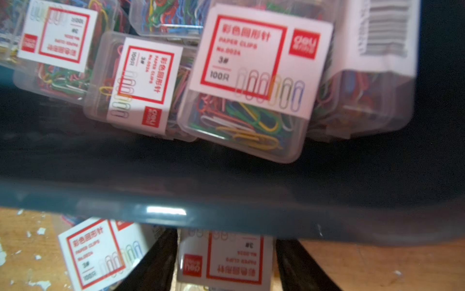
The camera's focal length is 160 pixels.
Input: Which way should you move, and how far in each direction, so you point directly at the paper-clip box seen at (223,262)?
Output: 3 millimetres to the left; 5 millimetres down
